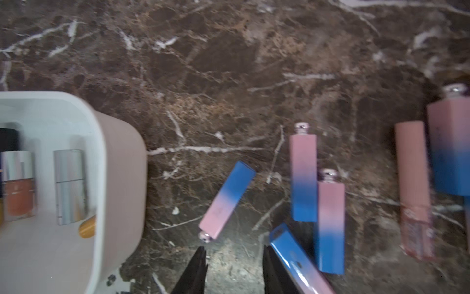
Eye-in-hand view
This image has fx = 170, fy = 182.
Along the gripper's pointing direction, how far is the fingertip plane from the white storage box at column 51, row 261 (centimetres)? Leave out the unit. 5.8
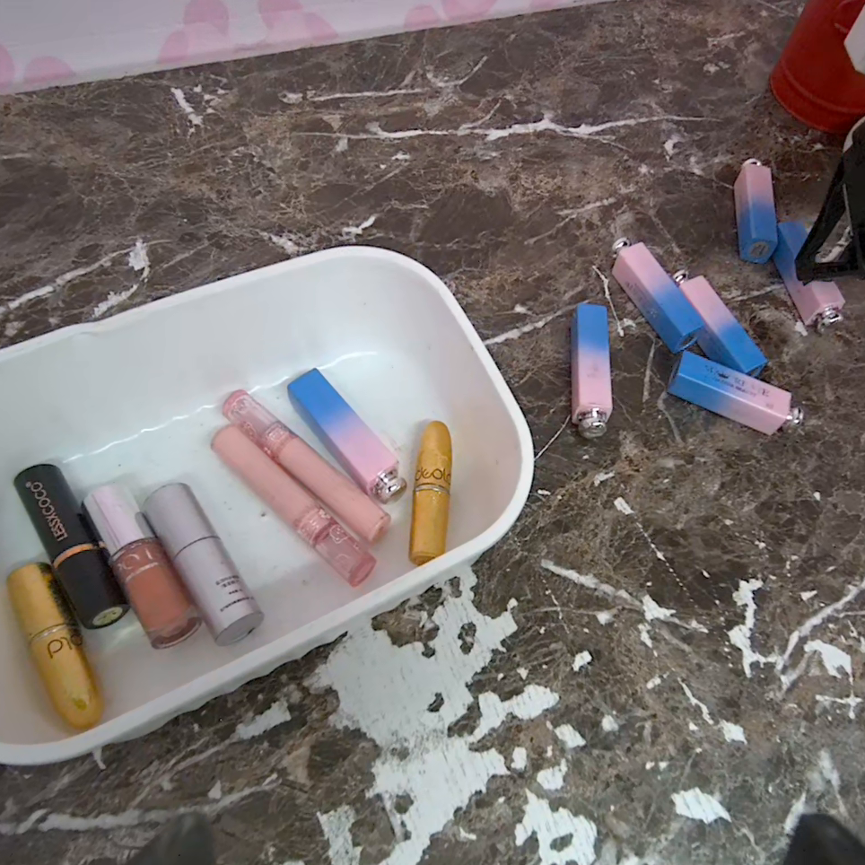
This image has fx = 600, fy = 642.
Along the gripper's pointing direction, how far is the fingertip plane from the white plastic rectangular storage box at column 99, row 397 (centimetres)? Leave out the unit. 21.8
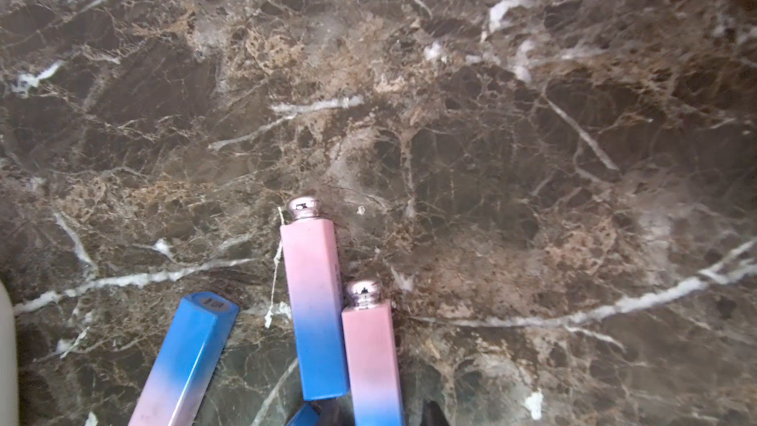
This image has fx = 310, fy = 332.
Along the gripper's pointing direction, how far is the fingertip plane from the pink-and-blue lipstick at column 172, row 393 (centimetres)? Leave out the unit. 2.3
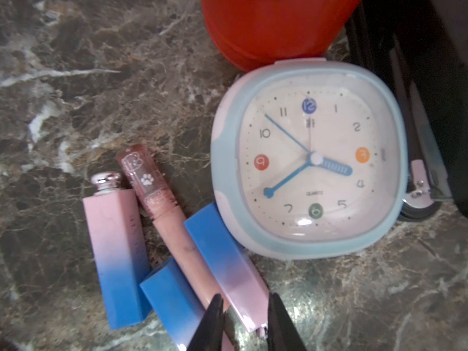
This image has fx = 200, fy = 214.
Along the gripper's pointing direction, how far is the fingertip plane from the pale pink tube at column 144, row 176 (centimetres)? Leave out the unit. 3.8
